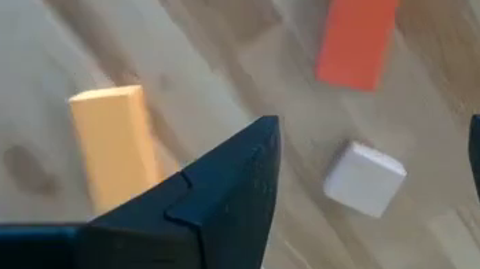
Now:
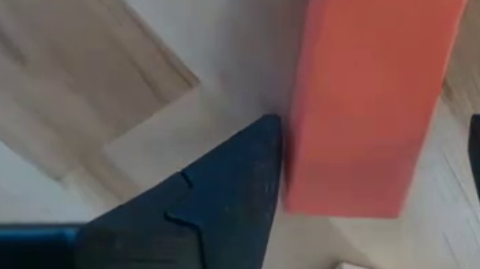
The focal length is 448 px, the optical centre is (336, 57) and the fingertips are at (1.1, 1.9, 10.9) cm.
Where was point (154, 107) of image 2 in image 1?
[261, 30]
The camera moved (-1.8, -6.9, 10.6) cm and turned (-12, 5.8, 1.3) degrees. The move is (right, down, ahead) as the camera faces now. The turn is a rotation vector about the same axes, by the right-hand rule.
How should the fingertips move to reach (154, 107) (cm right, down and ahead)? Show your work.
Match in image 1: (261, 30)
Lens distortion: small
With the camera's turn undone = (261, 30) rotated by (12, -5.8, -1.3) degrees = (208, -66)
Disparity in y = -66 − 107 = -173 px
Pixels from centre = -66 − 57 = -123 px
Depth = (focal length × move down − pixels from centre × move ahead) ÷ disparity = (448 × (-6.9) − (-123) × 10.6) ÷ (-173) = (-3091.2 − (-1303.8)) ÷ (-173) = -1787.4 ÷ (-173) = 10.3 cm
Right of the camera = (x − centre x) × depth ÷ focal length = (154 − 336) × 10.3 ÷ 448 = -4.2 cm
Down from the camera = (y − centre y) × depth ÷ focal length = (107 − 57) × 10.3 ÷ 448 = 1.1 cm
From the fingertips = (right, down, depth) − fingertips = (-4.2, 1.1, 10.3) − (1.1, 1.9, 10.9) = (-5.3, -0.8, -0.6) cm
Between the fingers? no
